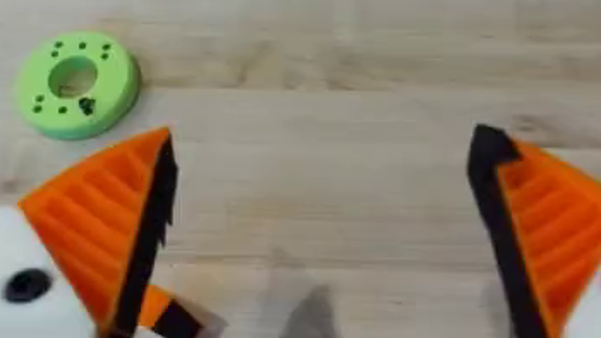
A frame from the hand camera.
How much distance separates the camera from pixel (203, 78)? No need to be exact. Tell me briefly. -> That's 49 cm.
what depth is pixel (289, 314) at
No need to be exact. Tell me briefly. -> Maybe 41 cm.
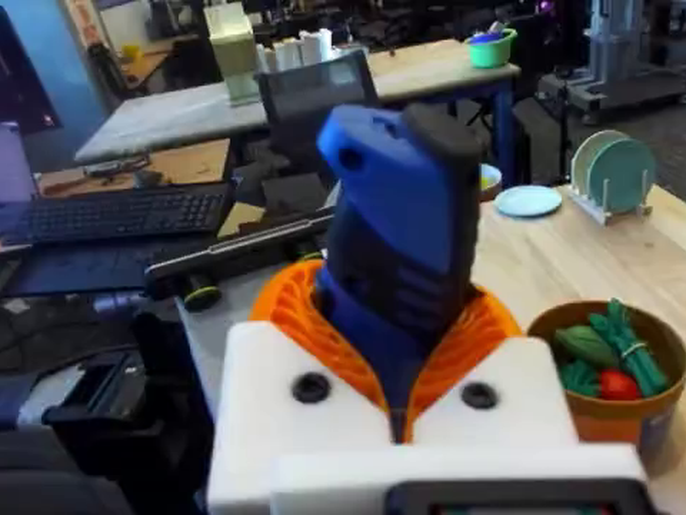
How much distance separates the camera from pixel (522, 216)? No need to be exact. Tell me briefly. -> That's 87 cm.
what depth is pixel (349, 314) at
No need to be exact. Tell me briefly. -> Maybe 17 cm.
